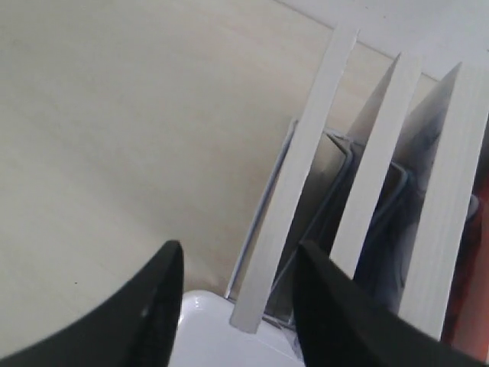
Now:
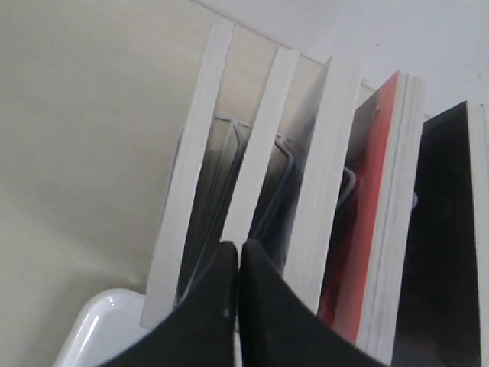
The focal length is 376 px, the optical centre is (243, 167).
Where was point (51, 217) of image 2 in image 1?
[144, 215]
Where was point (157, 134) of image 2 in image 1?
[243, 139]
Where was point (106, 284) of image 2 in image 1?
[191, 284]
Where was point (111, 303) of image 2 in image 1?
[196, 304]
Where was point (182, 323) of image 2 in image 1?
on the gripper
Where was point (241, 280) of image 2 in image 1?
on the gripper
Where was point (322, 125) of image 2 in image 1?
[448, 138]
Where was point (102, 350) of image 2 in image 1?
[184, 349]
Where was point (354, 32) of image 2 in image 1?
[462, 37]
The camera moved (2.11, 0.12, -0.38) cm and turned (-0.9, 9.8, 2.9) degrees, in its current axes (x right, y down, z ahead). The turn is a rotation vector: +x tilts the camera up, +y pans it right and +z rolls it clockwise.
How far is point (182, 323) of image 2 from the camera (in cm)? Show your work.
In image 1: it moves with the camera, so can't triangulate
Estimated depth ~ 7.2 cm
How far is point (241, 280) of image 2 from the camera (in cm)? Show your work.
In image 1: it moves with the camera, so can't triangulate
Estimated depth ~ 9.9 cm
